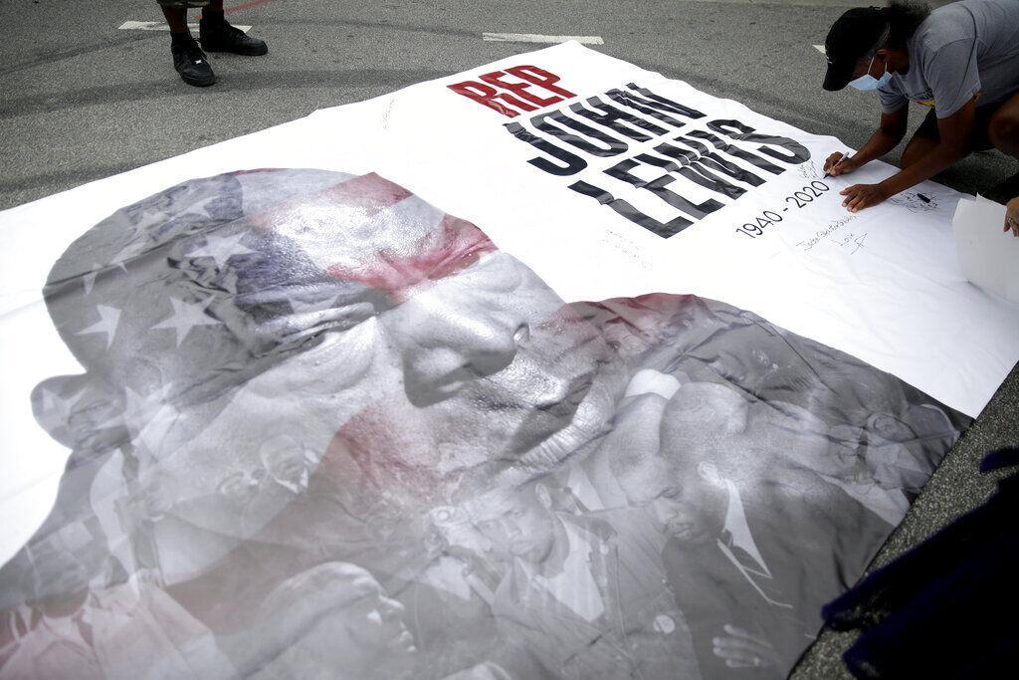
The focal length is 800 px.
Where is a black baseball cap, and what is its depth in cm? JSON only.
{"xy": [852, 43], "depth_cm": 206.9}
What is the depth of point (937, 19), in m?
2.114
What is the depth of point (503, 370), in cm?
185.2
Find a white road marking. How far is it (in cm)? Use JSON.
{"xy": [163, 27], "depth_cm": 333.7}
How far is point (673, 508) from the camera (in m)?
1.631
